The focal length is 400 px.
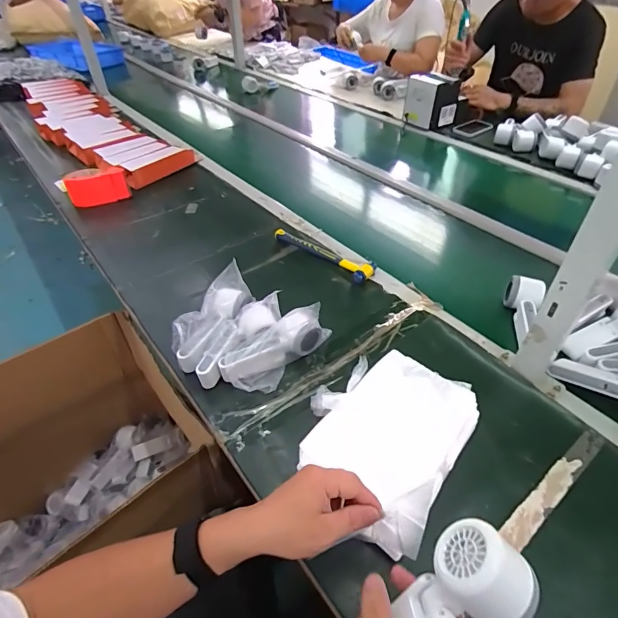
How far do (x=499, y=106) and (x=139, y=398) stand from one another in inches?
61.17

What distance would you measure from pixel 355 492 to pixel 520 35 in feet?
6.043

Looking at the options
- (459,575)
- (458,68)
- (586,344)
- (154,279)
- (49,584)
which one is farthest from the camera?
(458,68)

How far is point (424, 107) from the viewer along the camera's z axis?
4.388 feet

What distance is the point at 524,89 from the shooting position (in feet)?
5.058

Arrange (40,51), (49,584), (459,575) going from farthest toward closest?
1. (40,51)
2. (49,584)
3. (459,575)

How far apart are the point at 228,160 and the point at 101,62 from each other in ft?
2.942

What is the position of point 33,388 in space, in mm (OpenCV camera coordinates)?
(-607, 175, 890)

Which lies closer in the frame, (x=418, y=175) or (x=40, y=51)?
(x=418, y=175)

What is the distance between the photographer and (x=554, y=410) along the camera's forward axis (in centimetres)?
56.9

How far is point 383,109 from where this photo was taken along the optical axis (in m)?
1.519

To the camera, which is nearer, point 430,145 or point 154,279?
point 154,279

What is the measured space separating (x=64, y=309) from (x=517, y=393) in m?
1.948

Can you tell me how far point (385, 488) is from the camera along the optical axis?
0.464 metres

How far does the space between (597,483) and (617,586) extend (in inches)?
4.34

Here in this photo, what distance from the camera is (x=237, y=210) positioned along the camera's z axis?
1020 mm

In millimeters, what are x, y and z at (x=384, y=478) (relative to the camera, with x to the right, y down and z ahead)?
(88, 199, 473)

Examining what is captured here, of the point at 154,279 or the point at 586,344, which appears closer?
the point at 586,344

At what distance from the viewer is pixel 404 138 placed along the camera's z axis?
144.7 centimetres

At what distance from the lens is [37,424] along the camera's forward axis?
0.945 m

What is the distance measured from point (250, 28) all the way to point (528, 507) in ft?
8.896

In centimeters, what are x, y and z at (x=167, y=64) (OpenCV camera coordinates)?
(-76.7, -132.2, 218.0)

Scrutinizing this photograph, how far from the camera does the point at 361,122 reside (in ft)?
6.525
